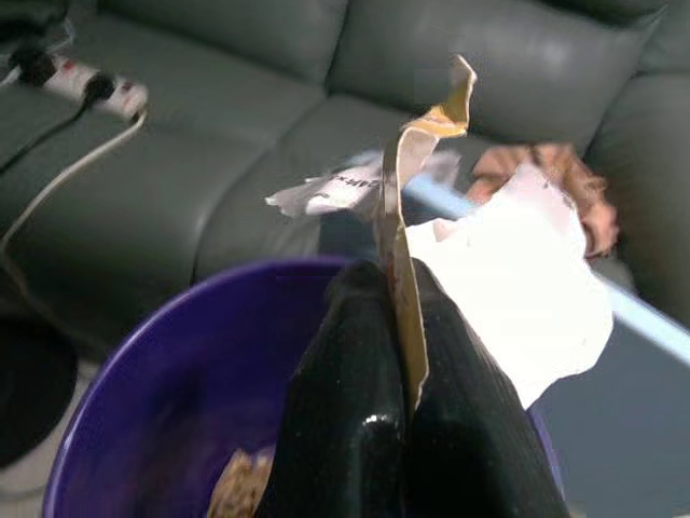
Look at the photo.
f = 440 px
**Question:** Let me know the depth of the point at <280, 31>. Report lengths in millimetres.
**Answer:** 854 millimetres

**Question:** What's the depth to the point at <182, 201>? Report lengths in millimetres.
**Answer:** 572 millimetres

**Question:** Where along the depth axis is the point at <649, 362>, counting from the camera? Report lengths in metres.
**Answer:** 0.279 metres

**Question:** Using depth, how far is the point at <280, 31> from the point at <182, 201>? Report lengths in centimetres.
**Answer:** 46.9 centimetres

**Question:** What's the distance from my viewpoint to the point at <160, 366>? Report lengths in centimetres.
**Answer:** 30.2 centimetres

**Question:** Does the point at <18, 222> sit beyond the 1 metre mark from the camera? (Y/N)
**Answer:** N

